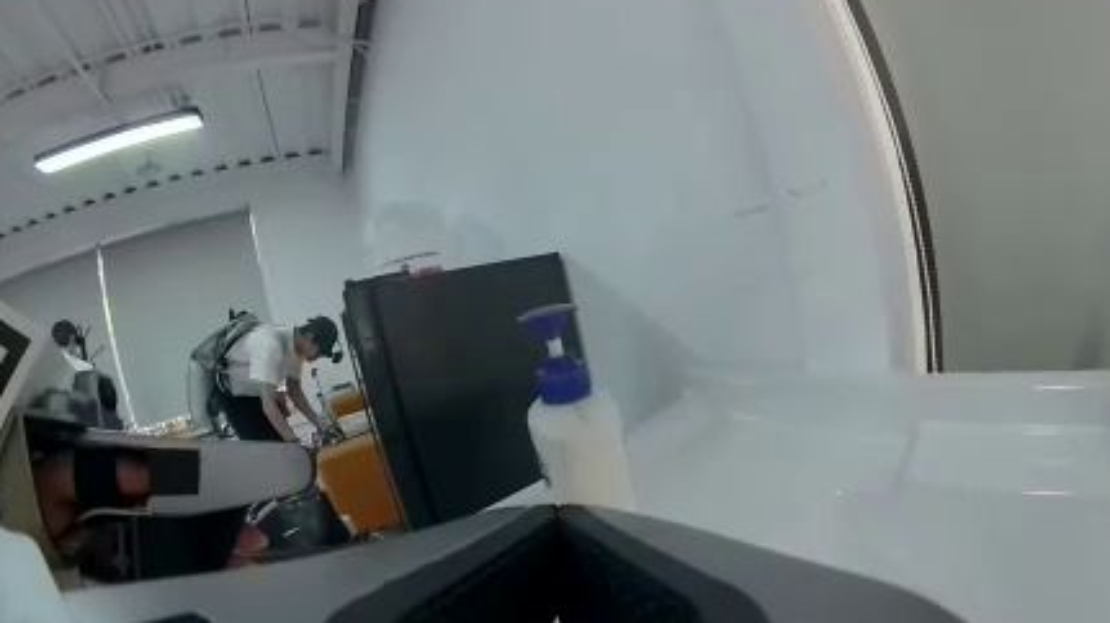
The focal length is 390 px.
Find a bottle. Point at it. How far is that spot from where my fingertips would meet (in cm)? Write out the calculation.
Where the fingertips would meet: at (543, 486), depth ≈ 10.7 cm
Bottle: at (578, 444), depth ≈ 20.0 cm
Ahead = object depth - fingertip depth = 20.0 - 10.7 = 9.3 cm
Right of the fingertips ≈ 1.3 cm
Down from the fingertips ≈ 2.2 cm
Total distance = √(ahead² + right² + down²) = √(9.3² + 1.3² + 2.2²) = 9.6 cm
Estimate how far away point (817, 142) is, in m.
0.33
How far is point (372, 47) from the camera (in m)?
1.82
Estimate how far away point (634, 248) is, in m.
0.58
